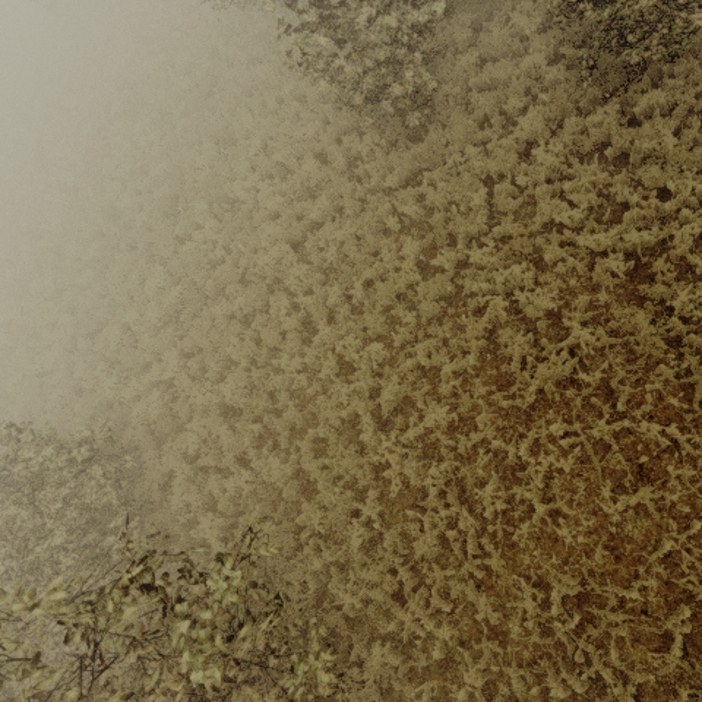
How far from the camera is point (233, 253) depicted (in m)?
12.3

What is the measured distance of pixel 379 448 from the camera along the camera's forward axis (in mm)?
8709

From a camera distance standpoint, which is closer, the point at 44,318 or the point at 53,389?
the point at 53,389

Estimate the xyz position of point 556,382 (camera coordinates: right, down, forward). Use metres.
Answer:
(3.41, 0.49, 7.63)

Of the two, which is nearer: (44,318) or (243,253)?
(243,253)

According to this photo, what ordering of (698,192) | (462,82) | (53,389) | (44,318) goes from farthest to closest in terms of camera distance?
1. (44,318)
2. (53,389)
3. (462,82)
4. (698,192)

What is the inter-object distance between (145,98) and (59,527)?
48.5 ft

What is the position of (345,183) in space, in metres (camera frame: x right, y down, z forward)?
(-0.10, -4.04, 10.90)

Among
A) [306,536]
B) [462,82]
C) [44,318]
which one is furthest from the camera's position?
[44,318]

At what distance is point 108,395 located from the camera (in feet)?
42.0

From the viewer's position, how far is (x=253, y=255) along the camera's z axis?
1198 cm

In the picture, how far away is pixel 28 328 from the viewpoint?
53.3 ft

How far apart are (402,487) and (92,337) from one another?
1113 centimetres

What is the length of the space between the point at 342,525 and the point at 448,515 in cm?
195

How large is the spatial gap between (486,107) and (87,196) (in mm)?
15058

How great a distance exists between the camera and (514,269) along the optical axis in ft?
26.3

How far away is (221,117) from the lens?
14.4m

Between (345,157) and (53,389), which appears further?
(53,389)

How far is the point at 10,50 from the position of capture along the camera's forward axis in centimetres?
2747

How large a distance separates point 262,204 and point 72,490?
7420 mm

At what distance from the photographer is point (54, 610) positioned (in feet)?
14.9

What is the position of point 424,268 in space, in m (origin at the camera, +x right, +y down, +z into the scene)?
(1.56, -1.75, 9.54)

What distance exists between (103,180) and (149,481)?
11.9 meters
